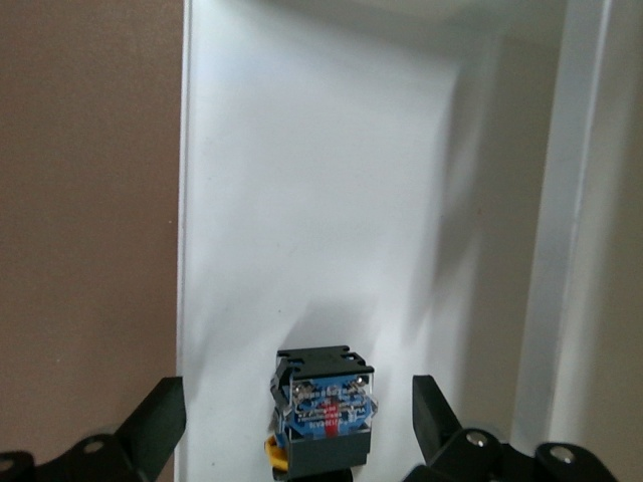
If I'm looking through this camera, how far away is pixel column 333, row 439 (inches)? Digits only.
5.8
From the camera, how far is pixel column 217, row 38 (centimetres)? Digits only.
13.9
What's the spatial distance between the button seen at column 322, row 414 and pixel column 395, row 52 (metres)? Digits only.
0.148
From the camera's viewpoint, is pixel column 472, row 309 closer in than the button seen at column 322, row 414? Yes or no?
no
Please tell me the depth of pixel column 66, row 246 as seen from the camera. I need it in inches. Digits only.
8.1
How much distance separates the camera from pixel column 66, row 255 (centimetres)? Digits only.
20.6
